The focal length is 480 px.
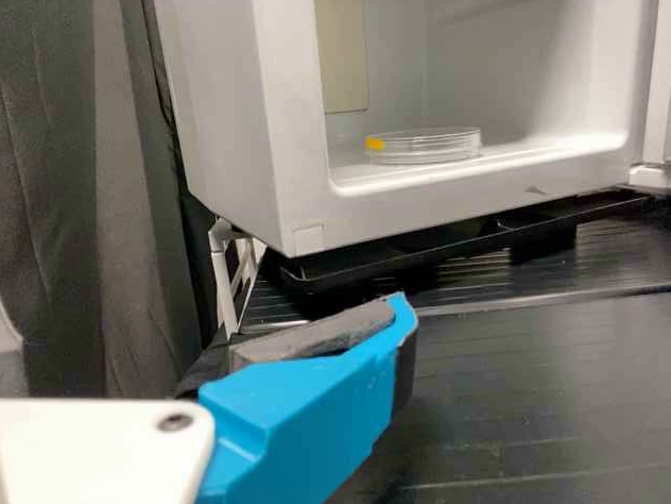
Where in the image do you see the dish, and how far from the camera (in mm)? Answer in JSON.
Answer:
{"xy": [425, 143], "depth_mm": 367}

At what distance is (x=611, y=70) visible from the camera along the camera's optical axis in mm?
389

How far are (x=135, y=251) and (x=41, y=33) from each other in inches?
12.99

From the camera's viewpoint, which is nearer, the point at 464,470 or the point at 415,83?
the point at 464,470

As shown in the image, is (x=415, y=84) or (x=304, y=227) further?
(x=415, y=84)

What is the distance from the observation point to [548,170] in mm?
361

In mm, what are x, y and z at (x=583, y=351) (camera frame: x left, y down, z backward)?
(-119, 48, -232)

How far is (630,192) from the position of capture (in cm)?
40.6

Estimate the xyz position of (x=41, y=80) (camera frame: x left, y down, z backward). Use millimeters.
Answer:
(395, -231, -640)

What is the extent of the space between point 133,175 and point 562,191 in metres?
0.643

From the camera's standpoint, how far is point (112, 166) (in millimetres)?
745

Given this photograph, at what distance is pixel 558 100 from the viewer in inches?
17.53

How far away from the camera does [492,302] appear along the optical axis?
11.59 inches

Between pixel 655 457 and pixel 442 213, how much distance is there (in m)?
0.192

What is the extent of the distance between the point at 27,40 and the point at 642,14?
27.21 inches

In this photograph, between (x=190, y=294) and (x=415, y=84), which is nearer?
(x=415, y=84)

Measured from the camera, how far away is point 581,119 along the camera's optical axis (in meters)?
0.427

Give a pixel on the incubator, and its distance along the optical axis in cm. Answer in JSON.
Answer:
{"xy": [251, 124], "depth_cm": 28.3}

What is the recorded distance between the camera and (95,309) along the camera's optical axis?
71.5 cm
